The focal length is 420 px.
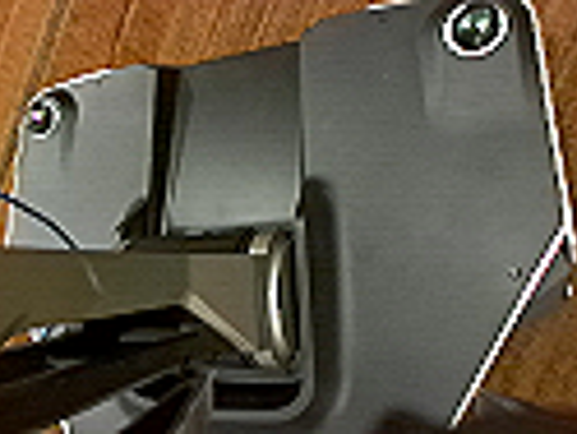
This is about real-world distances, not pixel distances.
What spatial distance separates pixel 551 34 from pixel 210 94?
1.578 ft

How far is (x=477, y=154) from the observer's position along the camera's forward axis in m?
0.387

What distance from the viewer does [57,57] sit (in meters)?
0.912

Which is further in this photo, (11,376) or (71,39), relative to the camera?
(71,39)

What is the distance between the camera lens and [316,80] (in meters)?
0.442

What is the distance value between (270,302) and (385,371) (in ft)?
0.418

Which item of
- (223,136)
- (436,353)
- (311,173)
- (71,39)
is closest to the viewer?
(436,353)

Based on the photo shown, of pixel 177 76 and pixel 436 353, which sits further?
pixel 177 76

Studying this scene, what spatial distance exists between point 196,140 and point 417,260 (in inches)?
12.08

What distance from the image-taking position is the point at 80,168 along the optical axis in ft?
1.757

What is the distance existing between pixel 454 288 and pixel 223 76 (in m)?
0.370

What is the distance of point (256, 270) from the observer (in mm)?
334

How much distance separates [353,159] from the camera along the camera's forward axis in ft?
1.359

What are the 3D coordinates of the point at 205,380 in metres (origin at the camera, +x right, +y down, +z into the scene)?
(-0.025, 0.049, 0.124)

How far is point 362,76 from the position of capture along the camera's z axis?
42.7 cm

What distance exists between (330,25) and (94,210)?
0.356 metres

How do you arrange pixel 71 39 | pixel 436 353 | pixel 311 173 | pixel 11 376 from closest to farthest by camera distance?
pixel 11 376
pixel 436 353
pixel 311 173
pixel 71 39

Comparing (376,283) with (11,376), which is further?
(376,283)

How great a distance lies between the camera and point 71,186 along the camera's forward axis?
21.15 inches

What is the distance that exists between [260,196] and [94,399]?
28.4 cm

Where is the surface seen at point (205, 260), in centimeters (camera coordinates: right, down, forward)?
(-5.7, 3.0, 28.5)

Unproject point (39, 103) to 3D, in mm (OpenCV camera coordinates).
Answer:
(-337, -154, 557)

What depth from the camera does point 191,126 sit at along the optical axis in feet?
1.748
